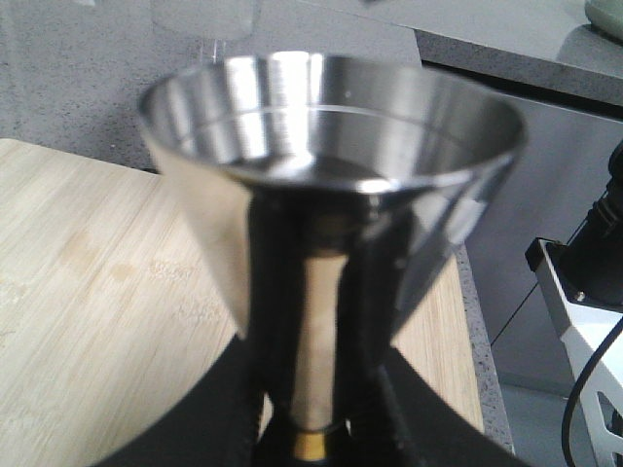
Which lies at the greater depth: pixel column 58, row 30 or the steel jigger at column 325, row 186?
Pixel column 58, row 30 is more distant.
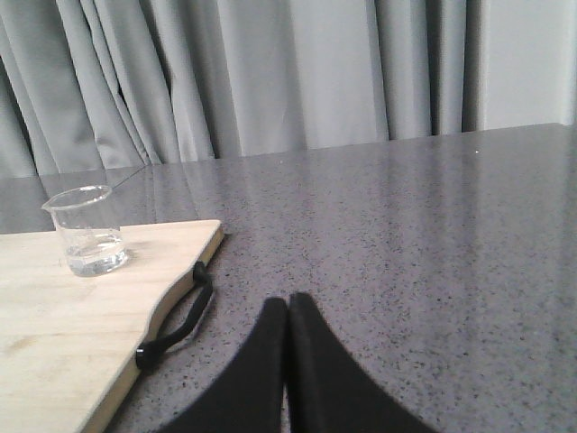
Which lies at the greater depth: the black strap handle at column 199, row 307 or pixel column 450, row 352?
The black strap handle at column 199, row 307 is more distant.
